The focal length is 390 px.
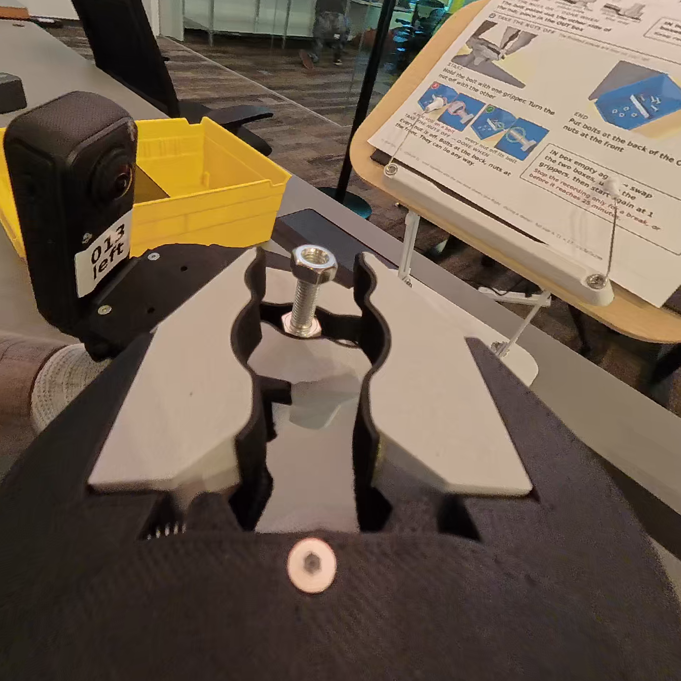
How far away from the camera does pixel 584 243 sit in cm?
31.5

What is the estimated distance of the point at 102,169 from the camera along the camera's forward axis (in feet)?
0.420

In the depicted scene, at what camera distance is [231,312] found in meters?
0.098

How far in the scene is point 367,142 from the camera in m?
0.393

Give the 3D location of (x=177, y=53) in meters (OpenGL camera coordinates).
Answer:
(-1.770, 3.103, -3.772)

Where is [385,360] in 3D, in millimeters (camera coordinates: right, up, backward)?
(9, -4, -90)

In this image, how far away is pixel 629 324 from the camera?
30.3cm

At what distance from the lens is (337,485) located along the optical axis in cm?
33.4

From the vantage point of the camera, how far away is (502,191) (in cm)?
34.1

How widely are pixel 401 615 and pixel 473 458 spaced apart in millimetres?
29

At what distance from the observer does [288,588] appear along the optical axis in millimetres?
52

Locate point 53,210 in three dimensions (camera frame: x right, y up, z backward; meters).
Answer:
(-0.101, 0.046, -0.126)

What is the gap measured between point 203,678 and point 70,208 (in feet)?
0.462

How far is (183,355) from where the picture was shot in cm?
8.6

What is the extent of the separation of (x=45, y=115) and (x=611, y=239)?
35.7 cm

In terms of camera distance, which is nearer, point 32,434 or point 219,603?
point 219,603

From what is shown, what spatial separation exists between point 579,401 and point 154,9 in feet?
18.218

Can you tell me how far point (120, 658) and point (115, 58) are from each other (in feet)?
5.122
